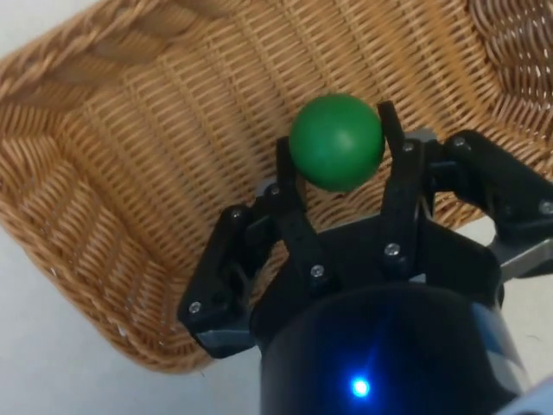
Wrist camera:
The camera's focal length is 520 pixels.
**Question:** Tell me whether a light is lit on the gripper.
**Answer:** Yes, a light on the gripper is lit.

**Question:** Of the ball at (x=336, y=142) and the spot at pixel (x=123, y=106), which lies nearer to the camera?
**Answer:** ball at (x=336, y=142)

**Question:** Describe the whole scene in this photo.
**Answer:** A black robotic gripper holds a green ball between its two fingers, above a tan wicker basket. The basket rests on a pale surface, and a bright blue light glows on the gripper's body.

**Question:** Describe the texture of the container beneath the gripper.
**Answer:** It has a woven texture made of interlaced tan strands.

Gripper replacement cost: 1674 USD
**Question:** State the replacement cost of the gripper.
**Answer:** The gripper's replacement cost is 1674 USD.

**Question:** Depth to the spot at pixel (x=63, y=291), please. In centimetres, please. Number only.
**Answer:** 28.9

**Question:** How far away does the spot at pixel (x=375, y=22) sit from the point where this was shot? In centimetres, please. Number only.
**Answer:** 30.0

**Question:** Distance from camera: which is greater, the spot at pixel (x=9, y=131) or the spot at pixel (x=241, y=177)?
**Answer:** spot at pixel (x=241, y=177)

